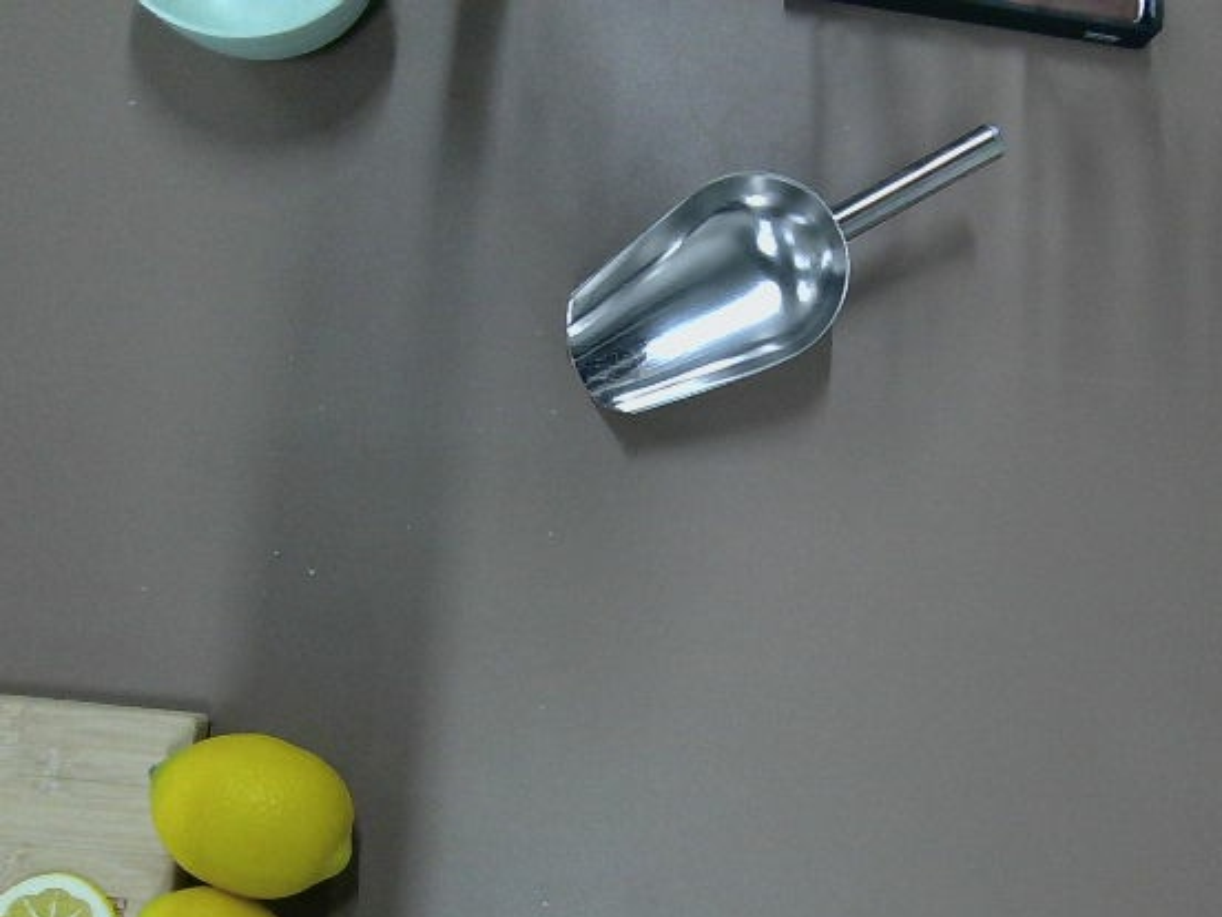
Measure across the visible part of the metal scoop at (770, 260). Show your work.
True size: about 24.1 cm
Endpoints: (571, 360), (1005, 143)
Apparent size = sqrt((1005 - 571)^2 + (360 - 143)^2) = 485 px
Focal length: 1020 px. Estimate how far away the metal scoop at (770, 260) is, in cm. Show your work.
Depth = focal length * true size / apparent size = 1020 * 24.1 / 485 = 50.7 cm
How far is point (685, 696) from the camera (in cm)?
51.5
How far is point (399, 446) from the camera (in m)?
0.52
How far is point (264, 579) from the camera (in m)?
0.50
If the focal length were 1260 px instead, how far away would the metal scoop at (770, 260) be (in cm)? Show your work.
Depth = focal length * true size / apparent size = 1260 * 24.1 / 485 = 62.6 cm
